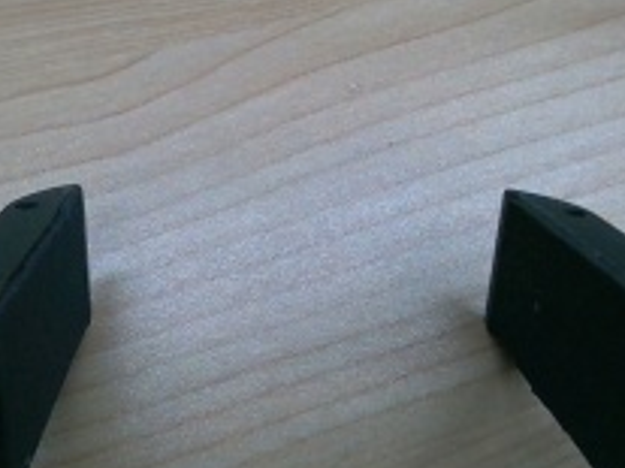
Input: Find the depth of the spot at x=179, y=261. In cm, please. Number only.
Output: 11.6
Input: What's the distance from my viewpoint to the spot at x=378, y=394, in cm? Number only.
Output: 11.1
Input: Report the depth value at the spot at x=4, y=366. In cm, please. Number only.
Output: 6.4
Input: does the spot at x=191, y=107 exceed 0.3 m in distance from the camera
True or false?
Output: false
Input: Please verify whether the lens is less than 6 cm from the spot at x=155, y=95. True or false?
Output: false
